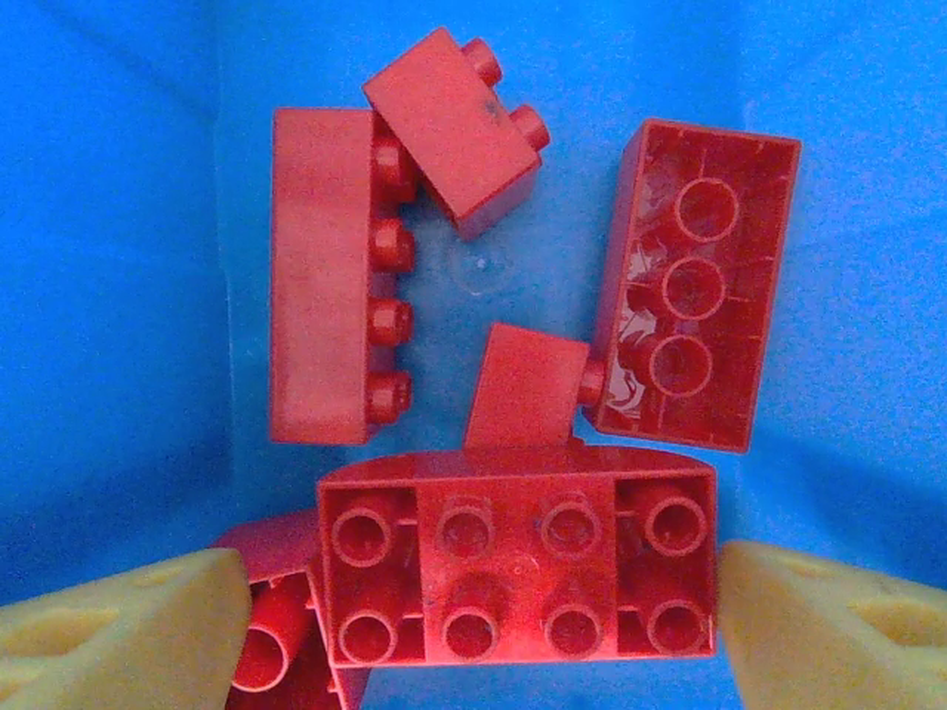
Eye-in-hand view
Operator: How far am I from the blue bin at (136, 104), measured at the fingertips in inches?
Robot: 4.3 in
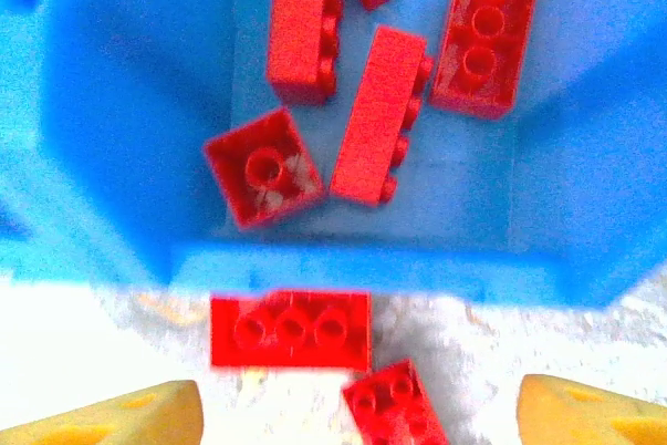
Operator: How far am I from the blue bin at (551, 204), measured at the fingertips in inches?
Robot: 4.1 in
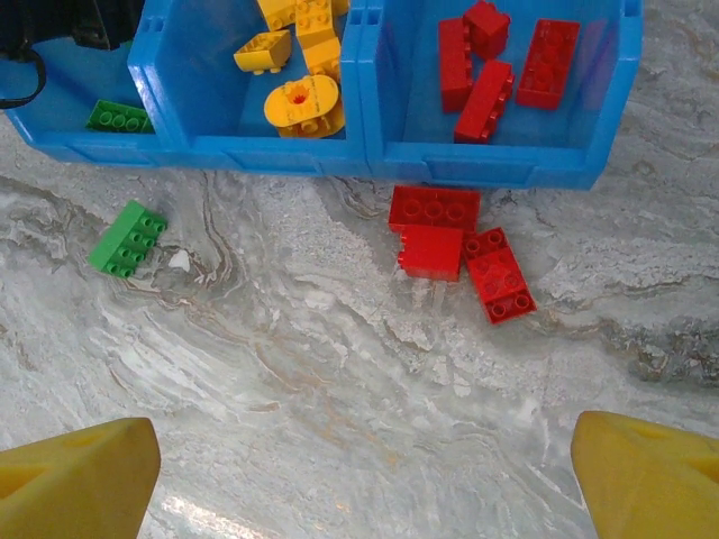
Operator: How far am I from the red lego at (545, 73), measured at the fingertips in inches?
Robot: 12.9 in
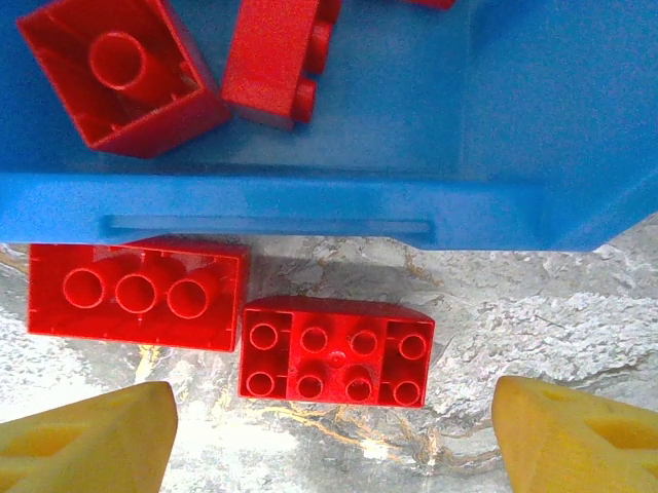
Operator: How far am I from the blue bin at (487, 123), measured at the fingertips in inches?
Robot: 3.7 in
